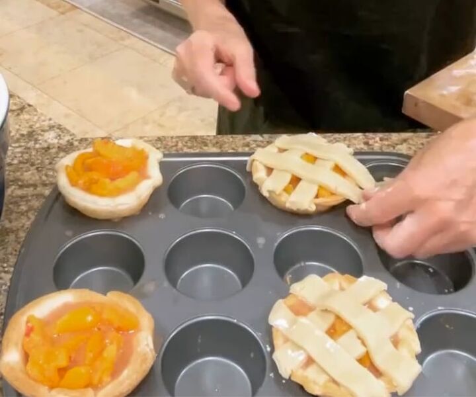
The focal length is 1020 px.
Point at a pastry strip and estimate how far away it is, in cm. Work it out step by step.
Position in the image: (309, 173)
Opposite edges: (256, 151), (360, 194)
Size in pixels = sqrt((360 - 256)^2 + (194 - 151)^2) = 113 px
Real size ≈ 9.1 cm
Distance from the camera = focal length * real size / size in pixels = 1020 * 9.1 / 113 = 82.1 cm
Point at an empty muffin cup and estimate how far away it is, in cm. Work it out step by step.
Position in the image: (432, 272)
Opposite edges: (383, 265), (472, 274)
Size in pixels = sqrt((472 - 383)^2 + (274 - 265)^2) = 89 px
Real size ≈ 7.1 cm
Distance from the camera = focal length * real size / size in pixels = 1020 * 7.1 / 89 = 81.4 cm
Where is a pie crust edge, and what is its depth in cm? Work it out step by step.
Position in the image: (118, 202)
Opposite edges: (65, 197), (161, 176)
Size in pixels = sqrt((161 - 65)^2 + (197 - 176)^2) = 98 px
Real size ≈ 7.7 cm
Distance from the camera = focal length * real size / size in pixels = 1020 * 7.7 / 98 = 80.1 cm
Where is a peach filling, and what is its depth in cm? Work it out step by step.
Position in the image: (79, 345)
Opposite edges: (26, 358), (137, 328)
Size in pixels = sqrt((137 - 26)^2 + (358 - 328)^2) = 115 px
Real size ≈ 7.7 cm
Distance from the camera = focal length * real size / size in pixels = 1020 * 7.7 / 115 = 68.3 cm
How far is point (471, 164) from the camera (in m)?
0.747
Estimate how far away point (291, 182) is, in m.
0.828
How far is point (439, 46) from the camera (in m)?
0.982
